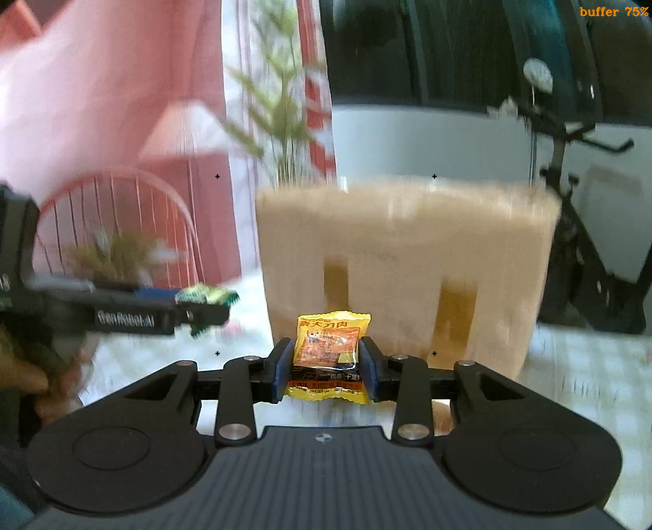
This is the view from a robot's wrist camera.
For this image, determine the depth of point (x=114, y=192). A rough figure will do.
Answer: The depth is 48cm.
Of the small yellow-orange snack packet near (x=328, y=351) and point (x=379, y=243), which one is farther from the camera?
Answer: It would be point (x=379, y=243).
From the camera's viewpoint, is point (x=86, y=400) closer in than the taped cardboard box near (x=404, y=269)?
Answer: No
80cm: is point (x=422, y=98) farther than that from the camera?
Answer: Yes
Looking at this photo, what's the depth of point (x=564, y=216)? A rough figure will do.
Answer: Maybe 93cm.
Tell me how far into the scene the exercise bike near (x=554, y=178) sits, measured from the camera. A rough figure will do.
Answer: 95cm or so.
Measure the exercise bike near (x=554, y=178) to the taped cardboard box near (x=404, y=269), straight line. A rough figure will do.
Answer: Around 122cm.
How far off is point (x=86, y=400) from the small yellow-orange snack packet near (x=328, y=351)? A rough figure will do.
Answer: That's roughly 40cm.
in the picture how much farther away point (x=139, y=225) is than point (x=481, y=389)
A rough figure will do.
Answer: Something like 47cm.
